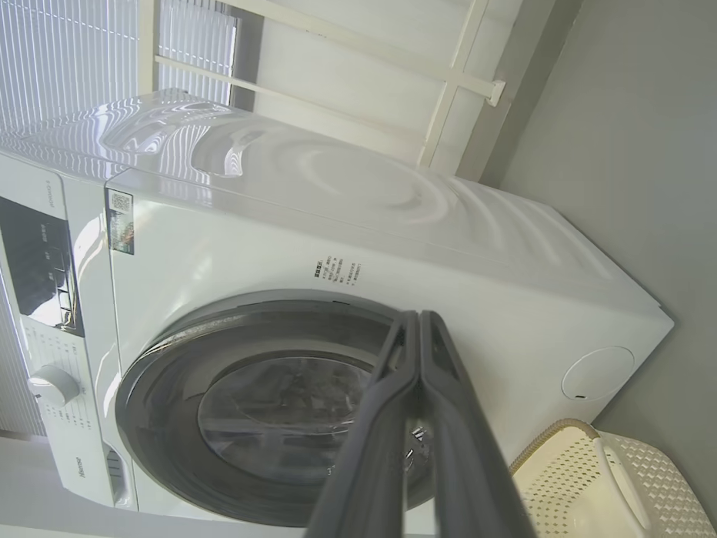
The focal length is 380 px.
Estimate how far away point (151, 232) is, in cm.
36.4
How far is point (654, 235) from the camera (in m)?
0.565
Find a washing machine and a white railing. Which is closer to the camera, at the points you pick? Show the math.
Washing machine: pixel (222, 244), depth: about 37.6 cm
White railing: pixel (414, 61), depth: about 101.2 cm
Compare the depths: 37.6 < 101.2
Closer to the camera: washing machine
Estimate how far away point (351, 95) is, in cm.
108.6
